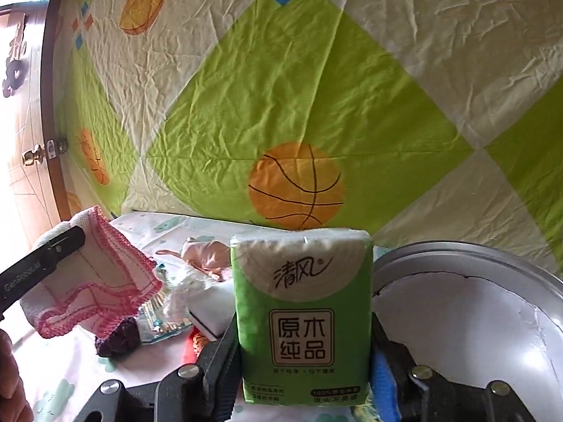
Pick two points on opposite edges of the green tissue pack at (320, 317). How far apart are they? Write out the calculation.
Physical span ~ 4.7 cm
Edges: (237, 317), (370, 317)
Span in pixels = 370 - 237 = 133 px
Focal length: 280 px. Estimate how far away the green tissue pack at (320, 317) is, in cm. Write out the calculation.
Distance = focal length * physical span / span in pixels = 280 * 4.7 / 133 = 9.9 cm
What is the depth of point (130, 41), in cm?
33.9
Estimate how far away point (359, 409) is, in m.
0.166
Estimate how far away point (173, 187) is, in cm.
47.3
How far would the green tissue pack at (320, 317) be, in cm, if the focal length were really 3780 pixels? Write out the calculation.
Distance = focal length * physical span / span in pixels = 3780 * 4.7 / 133 = 133.6 cm
